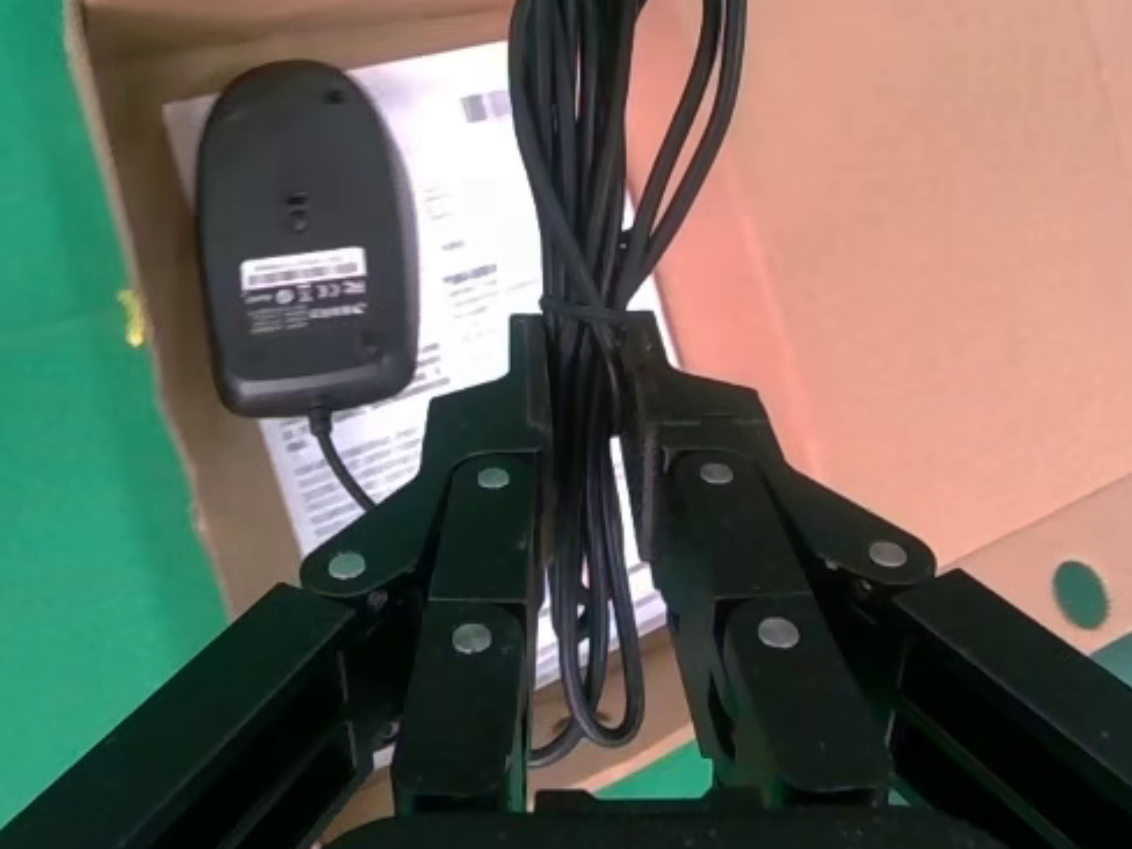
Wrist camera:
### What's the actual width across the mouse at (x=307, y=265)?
2.2 in

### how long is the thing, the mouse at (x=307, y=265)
3.7 in

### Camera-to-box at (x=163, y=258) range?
11.5 in

